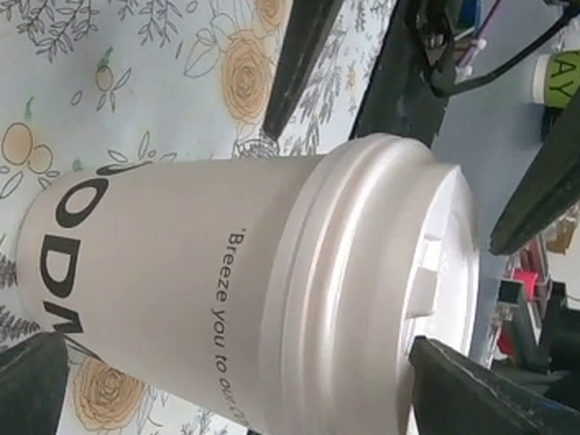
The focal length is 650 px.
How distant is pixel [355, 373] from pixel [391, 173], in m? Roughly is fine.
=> 0.04 meters
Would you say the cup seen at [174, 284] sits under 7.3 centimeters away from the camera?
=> nope
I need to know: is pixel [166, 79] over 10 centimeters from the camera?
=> yep
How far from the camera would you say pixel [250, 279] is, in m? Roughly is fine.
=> 0.14 meters
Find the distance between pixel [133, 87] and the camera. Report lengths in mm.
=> 237 millimeters
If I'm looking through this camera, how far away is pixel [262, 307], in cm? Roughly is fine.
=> 14 centimeters
